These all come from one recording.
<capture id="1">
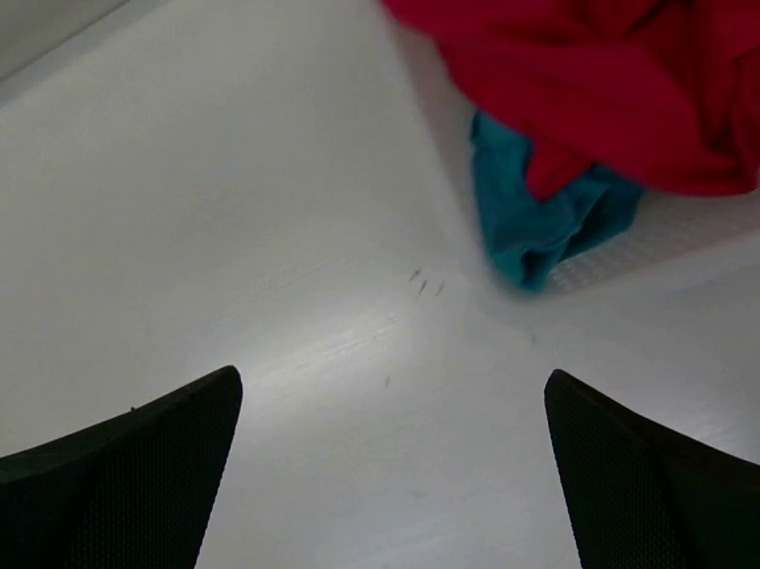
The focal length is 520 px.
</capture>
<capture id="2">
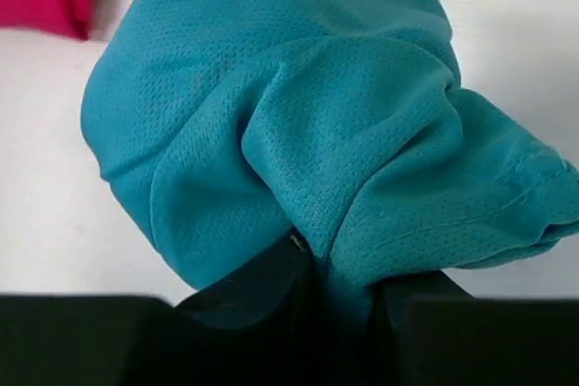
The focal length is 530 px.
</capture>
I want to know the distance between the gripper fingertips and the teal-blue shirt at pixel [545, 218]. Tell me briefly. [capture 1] approx 21.3 centimetres
